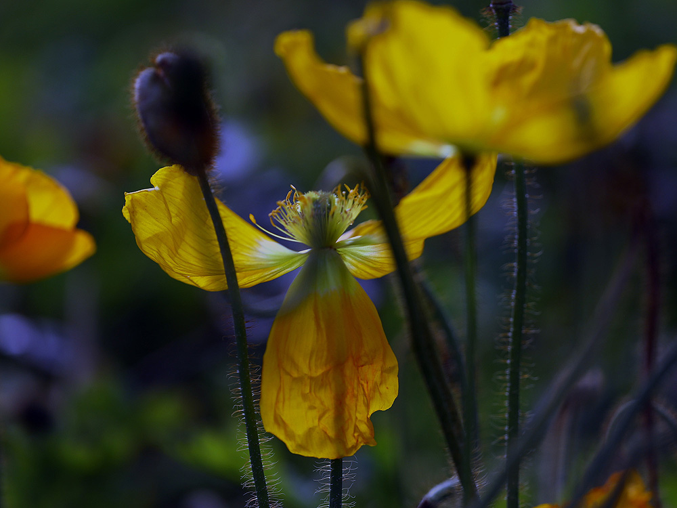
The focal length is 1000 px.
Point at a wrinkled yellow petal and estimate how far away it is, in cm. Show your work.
Position in the image: (325, 364)
Edge pixels: (323, 456), (330, 250)
Size in the image = √((330 - 323)² + (456 - 250)²) = 206 px
Physical size ≈ 3.6 cm
Depth = focal length × physical size / size in the image = 1000 × 3.6 / 206 = 17.5 cm
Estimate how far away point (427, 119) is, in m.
0.152
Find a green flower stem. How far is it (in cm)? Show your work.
Position in the image: (414, 309)
Edge pixels: (360, 62), (468, 496)
Size in the image = √((468 - 360)² + (496 - 62)²) = 447 px
Physical size ≈ 6.8 cm
Depth = focal length × physical size / size in the image = 1000 × 6.8 / 447 = 15.2 cm
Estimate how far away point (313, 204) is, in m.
0.189
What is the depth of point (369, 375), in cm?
17.4
